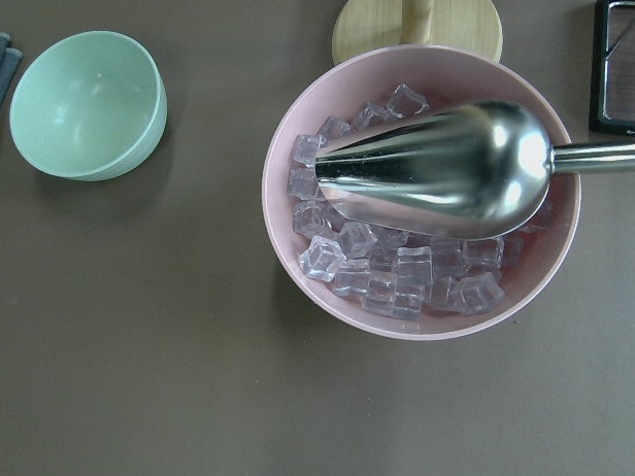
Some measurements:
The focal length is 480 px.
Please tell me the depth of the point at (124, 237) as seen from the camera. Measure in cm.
around 42.7 centimeters
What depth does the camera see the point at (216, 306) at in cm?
around 40.1 centimeters
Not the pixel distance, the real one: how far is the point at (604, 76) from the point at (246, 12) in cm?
around 32.8 centimeters
